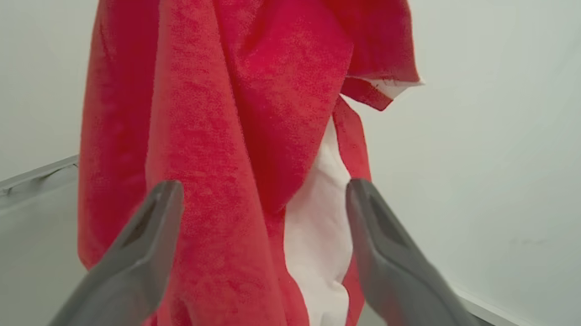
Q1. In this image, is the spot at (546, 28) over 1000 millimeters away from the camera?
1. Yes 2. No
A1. 2

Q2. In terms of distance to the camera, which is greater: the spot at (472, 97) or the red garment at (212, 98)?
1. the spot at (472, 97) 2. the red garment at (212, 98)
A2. 1

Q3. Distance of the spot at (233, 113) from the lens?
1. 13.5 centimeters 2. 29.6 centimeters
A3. 1

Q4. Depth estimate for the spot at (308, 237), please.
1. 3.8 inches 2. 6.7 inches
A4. 2

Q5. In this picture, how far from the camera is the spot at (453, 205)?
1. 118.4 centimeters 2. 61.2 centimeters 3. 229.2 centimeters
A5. 2

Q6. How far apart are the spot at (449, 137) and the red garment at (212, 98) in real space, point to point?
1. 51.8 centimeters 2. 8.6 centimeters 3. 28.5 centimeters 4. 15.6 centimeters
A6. 1

